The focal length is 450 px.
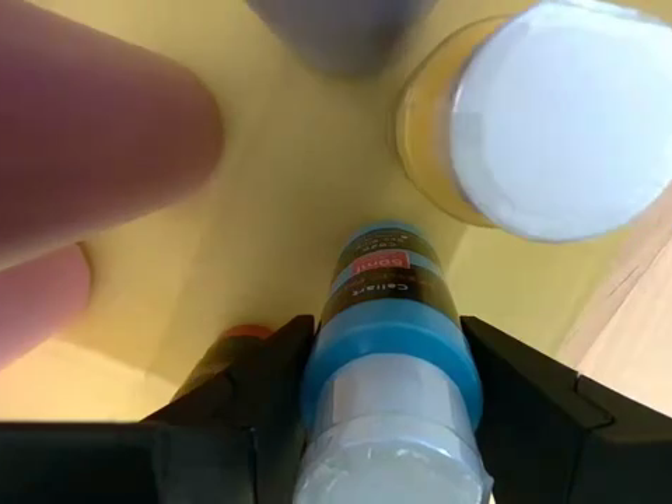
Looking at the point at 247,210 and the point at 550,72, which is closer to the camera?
the point at 550,72

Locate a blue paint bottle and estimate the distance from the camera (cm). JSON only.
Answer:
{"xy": [388, 356], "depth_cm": 7.6}

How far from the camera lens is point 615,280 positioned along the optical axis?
0.504 feet

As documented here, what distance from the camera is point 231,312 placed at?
166mm

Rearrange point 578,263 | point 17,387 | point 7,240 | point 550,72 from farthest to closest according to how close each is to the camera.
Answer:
point 17,387 > point 578,263 > point 7,240 > point 550,72

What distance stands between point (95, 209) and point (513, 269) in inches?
5.03

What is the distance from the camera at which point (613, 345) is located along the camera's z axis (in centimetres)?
15.9

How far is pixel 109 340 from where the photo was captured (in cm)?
17.2

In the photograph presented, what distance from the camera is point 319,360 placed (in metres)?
0.079

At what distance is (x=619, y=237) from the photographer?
15.0 centimetres

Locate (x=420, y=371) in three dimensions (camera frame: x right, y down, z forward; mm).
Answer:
(14, 19, 72)

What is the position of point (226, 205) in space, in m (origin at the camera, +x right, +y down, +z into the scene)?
(-0.038, -0.016, 0.156)

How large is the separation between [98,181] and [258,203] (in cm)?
7.4

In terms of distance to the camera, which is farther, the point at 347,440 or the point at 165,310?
the point at 165,310

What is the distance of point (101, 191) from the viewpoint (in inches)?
3.38

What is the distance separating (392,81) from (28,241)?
0.110m

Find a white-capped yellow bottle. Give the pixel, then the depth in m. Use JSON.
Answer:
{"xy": [560, 119], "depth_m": 0.047}

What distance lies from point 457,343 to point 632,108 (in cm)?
4.5

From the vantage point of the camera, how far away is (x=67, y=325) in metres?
0.167
